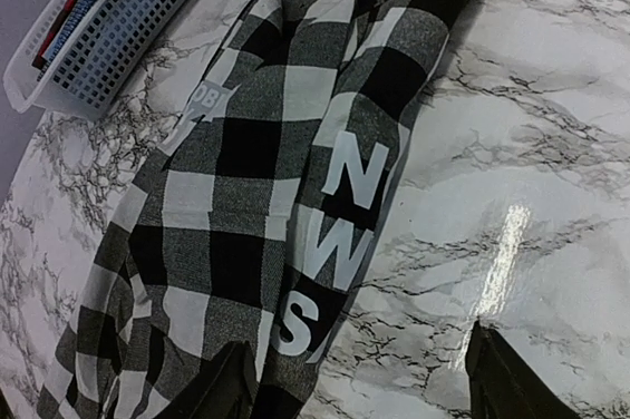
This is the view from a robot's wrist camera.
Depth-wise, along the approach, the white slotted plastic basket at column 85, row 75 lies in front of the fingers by 11.5 in.
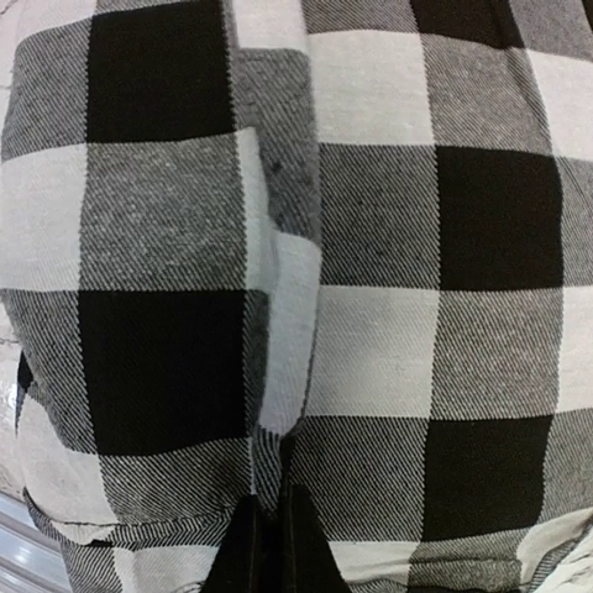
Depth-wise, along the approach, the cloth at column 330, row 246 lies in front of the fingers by 1.8 in.
